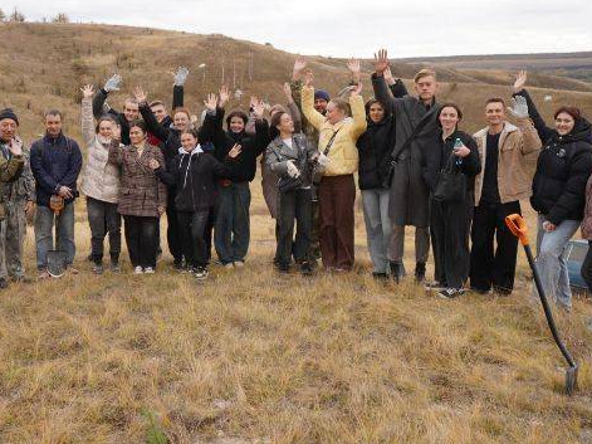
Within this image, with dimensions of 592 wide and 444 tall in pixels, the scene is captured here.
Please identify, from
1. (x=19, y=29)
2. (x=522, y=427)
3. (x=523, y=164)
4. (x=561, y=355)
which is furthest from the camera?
(x=19, y=29)

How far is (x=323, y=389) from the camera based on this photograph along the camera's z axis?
178 inches

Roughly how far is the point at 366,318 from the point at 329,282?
1229 millimetres

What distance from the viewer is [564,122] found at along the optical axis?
21.2 feet

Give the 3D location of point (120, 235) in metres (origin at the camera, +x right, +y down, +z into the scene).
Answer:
(-2.37, 0.19, 7.86)

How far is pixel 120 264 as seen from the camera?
817 centimetres

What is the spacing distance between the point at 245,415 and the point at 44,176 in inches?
182

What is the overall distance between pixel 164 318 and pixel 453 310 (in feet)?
9.82

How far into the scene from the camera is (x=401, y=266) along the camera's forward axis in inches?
303

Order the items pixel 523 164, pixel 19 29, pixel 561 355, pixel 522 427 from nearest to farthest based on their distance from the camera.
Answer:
1. pixel 522 427
2. pixel 561 355
3. pixel 523 164
4. pixel 19 29

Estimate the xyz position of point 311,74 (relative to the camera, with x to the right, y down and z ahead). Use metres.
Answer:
(0.18, -1.91, 7.84)

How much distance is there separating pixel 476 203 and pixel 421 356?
2410 millimetres

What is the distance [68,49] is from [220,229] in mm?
35348

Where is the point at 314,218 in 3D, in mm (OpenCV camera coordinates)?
(236, -54, 8174)

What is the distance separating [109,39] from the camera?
41.4 metres

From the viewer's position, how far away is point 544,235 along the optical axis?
6.65 m

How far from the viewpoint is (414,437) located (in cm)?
385

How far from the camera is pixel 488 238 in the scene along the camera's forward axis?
23.5 feet

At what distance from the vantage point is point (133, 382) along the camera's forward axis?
14.4 feet

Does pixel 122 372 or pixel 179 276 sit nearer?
pixel 122 372

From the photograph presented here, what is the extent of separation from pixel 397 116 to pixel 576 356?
319 centimetres

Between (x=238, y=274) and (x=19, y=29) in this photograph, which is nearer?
(x=238, y=274)

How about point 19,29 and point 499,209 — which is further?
point 19,29
